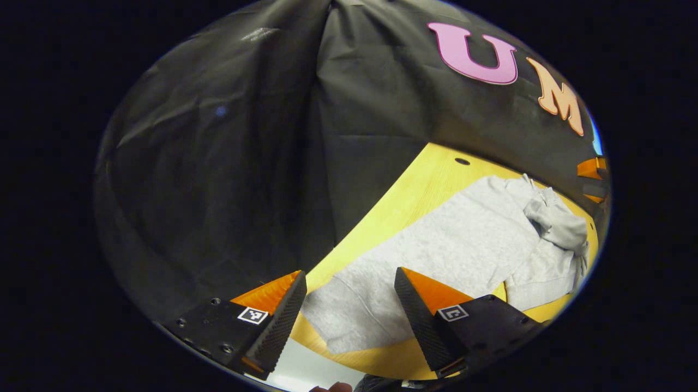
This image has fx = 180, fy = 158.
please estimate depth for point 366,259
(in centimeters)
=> 18.9
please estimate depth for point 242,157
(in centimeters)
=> 32.1
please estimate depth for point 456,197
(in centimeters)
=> 29.9
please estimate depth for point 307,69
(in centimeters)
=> 40.2
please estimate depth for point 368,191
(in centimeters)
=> 76.7
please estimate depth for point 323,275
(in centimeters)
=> 18.0
